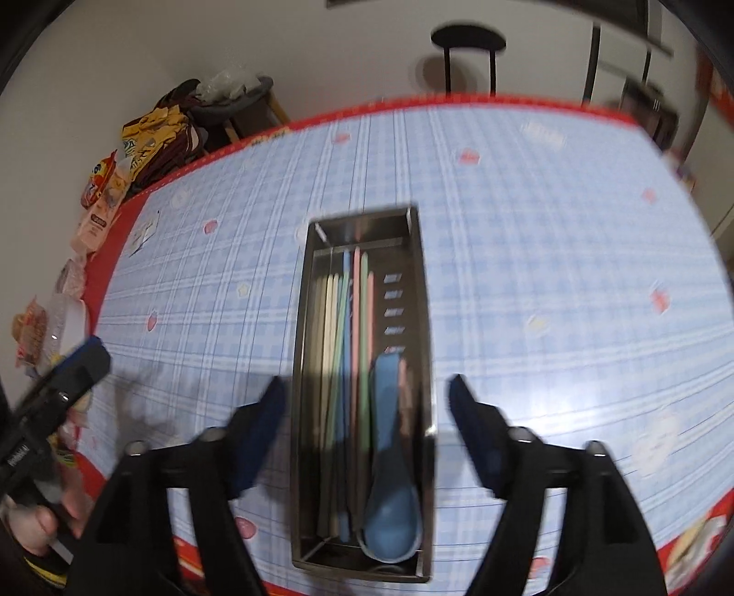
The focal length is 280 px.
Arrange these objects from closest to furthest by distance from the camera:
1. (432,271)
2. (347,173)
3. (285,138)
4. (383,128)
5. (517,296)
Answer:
(517,296)
(432,271)
(347,173)
(383,128)
(285,138)

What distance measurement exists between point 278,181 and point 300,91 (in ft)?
3.037

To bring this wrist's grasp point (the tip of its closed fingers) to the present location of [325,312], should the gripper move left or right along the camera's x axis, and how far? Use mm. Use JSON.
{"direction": "left", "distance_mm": 35}

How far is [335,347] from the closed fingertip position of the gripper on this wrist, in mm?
99

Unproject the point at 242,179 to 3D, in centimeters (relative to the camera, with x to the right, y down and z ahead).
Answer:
(-19.1, -19.4, 37.8)

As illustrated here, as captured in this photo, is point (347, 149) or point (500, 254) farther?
point (347, 149)

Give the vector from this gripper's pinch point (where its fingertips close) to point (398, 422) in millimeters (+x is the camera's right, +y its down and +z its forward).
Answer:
(20, 38, 39)

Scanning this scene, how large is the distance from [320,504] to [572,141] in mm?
507

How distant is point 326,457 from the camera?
0.631 feet

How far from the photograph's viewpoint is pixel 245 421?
0.275 feet

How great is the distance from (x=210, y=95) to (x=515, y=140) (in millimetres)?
988

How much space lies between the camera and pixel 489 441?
0.074 metres

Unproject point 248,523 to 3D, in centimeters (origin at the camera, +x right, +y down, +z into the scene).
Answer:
(-10.8, 20.1, 18.4)

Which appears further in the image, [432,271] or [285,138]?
[285,138]

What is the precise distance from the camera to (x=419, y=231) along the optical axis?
0.689ft

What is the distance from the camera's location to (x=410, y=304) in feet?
0.761

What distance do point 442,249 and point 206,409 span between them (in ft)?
0.915

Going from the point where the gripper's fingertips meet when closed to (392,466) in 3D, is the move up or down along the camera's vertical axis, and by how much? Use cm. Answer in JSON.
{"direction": "down", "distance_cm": 6.4}

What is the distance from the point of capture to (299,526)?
0.145 metres

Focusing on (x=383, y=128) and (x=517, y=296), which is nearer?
(x=517, y=296)

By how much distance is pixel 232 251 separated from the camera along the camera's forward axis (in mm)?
316

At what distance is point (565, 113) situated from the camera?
289 mm

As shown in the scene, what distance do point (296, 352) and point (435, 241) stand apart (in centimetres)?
15.7

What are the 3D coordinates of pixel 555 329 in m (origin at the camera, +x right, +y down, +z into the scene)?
(0.154, 0.020, 0.192)

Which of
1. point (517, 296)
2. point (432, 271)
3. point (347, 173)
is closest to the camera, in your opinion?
point (517, 296)

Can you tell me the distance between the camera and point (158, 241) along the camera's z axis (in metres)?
0.388

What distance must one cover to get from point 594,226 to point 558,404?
0.187 m
